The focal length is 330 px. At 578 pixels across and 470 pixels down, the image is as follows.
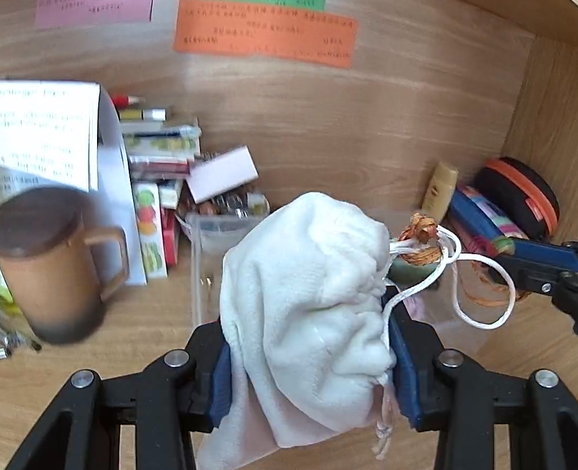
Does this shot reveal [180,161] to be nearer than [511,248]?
No

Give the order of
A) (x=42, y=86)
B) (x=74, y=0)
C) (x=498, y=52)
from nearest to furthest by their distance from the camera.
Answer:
1. (x=42, y=86)
2. (x=74, y=0)
3. (x=498, y=52)

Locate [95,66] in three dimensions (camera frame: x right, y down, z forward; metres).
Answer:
(-0.217, -0.178, 0.284)

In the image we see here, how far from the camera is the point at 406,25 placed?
33.0cm

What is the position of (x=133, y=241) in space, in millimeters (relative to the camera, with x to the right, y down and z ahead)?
(-147, 8, 290)

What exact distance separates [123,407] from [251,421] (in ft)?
0.132

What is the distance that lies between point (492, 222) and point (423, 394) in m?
0.408

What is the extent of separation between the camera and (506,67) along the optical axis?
15.09 inches

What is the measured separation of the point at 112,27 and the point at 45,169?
18.9 cm

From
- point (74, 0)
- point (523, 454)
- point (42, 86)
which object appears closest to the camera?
point (523, 454)

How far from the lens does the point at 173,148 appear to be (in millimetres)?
274

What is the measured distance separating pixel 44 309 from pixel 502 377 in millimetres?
286

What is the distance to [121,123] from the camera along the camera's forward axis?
0.916ft

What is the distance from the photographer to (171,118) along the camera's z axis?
31.5 centimetres

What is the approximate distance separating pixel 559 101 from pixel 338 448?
0.520 m

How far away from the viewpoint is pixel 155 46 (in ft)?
0.958

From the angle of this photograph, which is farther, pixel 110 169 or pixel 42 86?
pixel 110 169

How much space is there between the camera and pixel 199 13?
282 millimetres

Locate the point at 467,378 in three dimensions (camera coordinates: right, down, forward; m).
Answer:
(0.042, 0.035, 0.066)

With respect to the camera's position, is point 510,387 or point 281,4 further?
point 281,4

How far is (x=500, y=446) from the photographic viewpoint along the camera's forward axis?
0.199m

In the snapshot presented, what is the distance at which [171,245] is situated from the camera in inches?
12.45
